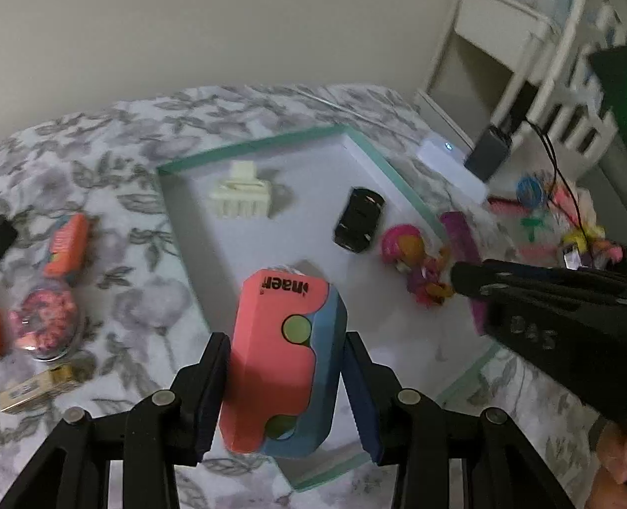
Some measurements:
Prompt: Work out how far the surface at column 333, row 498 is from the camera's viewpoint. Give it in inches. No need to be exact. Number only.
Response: 7

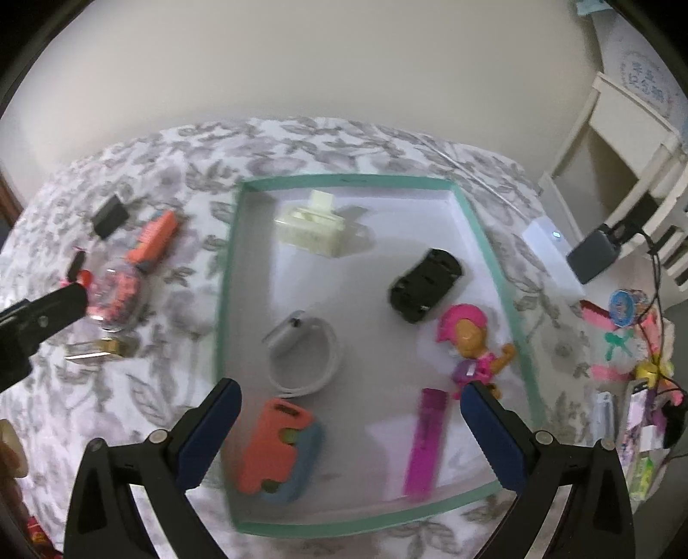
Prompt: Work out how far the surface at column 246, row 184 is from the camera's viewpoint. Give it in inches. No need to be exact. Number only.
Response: 9

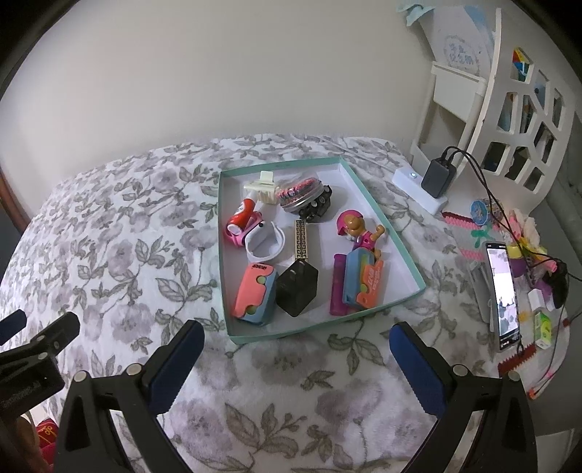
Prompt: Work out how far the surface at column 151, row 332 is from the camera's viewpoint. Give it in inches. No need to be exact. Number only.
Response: 9

